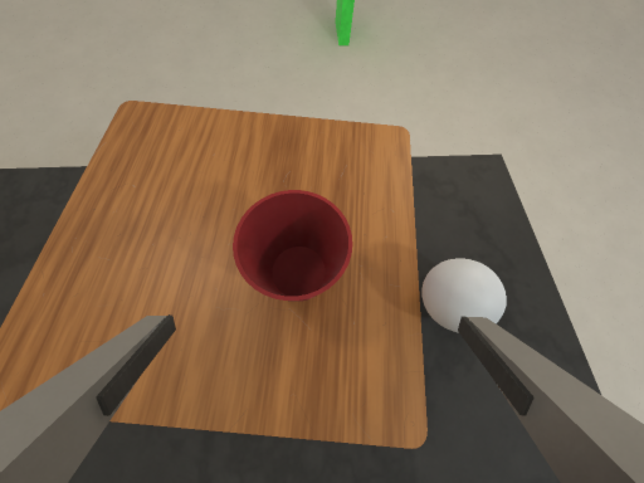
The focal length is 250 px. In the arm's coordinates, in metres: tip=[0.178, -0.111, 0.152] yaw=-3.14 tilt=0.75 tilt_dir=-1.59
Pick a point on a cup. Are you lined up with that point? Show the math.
Cup: pixel (292, 245)
Where the gripper would land, going straight down: (313, 335)
Gap right in the picture ~ -0.025 m
Gap up in the picture ~ 0.090 m
Picture right, in the arm's axes = (cos(yaw), sin(yaw)) = (cos(-3.14), sin(-3.14)) = (-1.000, -0.002)
Picture up, in the arm's axes = (-sin(yaw), cos(yaw)) = (0.002, -1.000)
Move = gap right * picture right + gap up * picture up = -0.025 * (-1.000, -0.002) + 0.090 * (0.002, -1.000) = (0.025, -0.090) m
New position = tip + move = (0.178, -0.111) + (0.025, -0.090) = (0.203, -0.201) m
Length of the move = sqrt(0.025**2 + (-0.090)**2) = 0.093 m
Lined up (within 0.02 m)? 0.093 >= 0.02, so no
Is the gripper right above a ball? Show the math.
Ball: pixel (463, 292)
Where the gripper would land, going straight down: (313, 335)
Gap right in the picture ~ 0.118 m
Gap up in the picture ~ 0.031 m
Picture right, in the arm's axes = (cos(yaw), sin(yaw)) = (cos(-3.14), sin(-3.14)) = (-1.000, -0.002)
Picture up, in the arm's axes = (-sin(yaw), cos(yaw)) = (0.002, -1.000)
Move = gap right * picture right + gap up * picture up = 0.118 * (-1.000, -0.002) + 0.031 * (0.002, -1.000) = (-0.118, -0.031) m
New position = tip + move = (0.178, -0.111) + (-0.118, -0.031) = (0.060, -0.142) m
Length of the move = sqrt((-0.118)**2 + (-0.031)**2) = 0.122 m
Lined up (within 0.02 m)? 0.122 >= 0.02, so no
